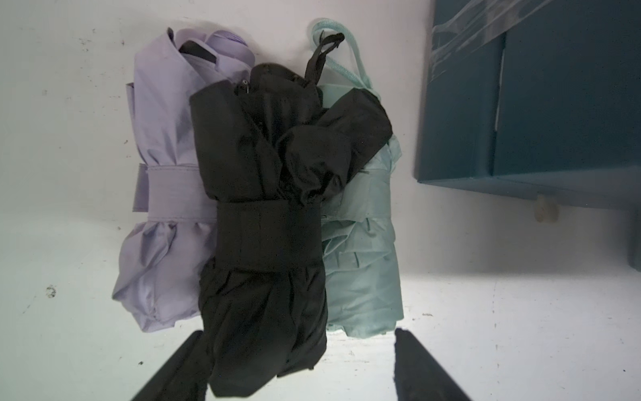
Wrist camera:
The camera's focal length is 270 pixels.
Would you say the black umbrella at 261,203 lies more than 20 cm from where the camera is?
nope
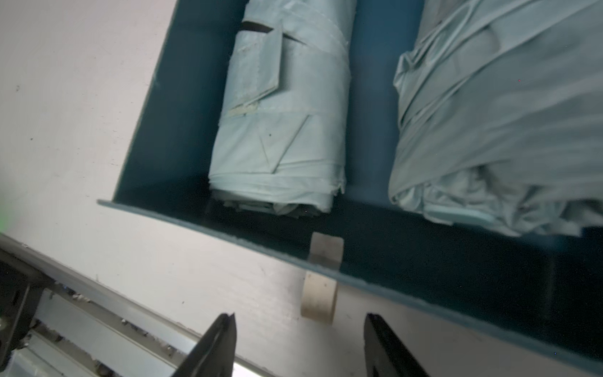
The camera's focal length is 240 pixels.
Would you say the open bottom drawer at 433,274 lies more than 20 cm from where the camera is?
nope
